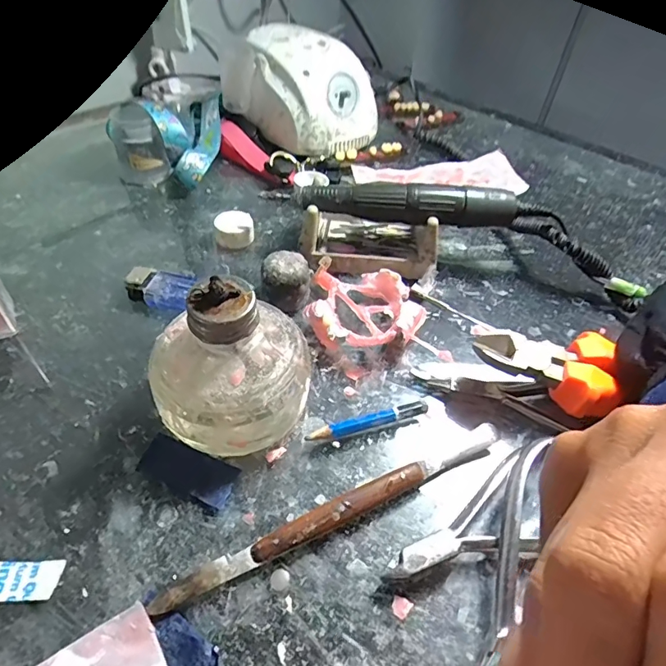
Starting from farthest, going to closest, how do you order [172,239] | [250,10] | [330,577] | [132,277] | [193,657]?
[250,10] → [172,239] → [132,277] → [330,577] → [193,657]

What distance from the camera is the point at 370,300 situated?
0.305 meters

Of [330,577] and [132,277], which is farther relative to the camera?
[132,277]

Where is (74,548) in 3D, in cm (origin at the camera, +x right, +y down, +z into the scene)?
(-10.8, 9.0, 19.1)

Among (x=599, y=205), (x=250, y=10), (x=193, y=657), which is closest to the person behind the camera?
(x=193, y=657)

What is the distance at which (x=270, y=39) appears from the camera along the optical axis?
16.72 inches

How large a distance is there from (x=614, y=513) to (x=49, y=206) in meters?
0.413

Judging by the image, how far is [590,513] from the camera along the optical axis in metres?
0.084

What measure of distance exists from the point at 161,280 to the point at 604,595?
0.279m

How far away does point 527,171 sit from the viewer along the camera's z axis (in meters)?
0.463

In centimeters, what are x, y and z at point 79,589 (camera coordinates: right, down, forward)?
(-10.1, 10.2, 18.2)

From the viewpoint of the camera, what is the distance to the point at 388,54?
27.21 inches

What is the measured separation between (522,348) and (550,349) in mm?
16

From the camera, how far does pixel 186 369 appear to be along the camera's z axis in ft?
0.663

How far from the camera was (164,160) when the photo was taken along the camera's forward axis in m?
0.385

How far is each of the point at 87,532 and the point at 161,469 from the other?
38mm

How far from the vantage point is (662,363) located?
20.1cm

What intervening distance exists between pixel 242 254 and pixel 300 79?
18.5 cm

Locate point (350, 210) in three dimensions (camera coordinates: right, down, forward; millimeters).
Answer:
(12, -84, 312)

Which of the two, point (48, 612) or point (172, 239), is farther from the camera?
point (172, 239)

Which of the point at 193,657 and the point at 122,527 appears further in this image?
the point at 122,527

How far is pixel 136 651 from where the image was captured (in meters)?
0.165

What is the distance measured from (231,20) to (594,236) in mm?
501
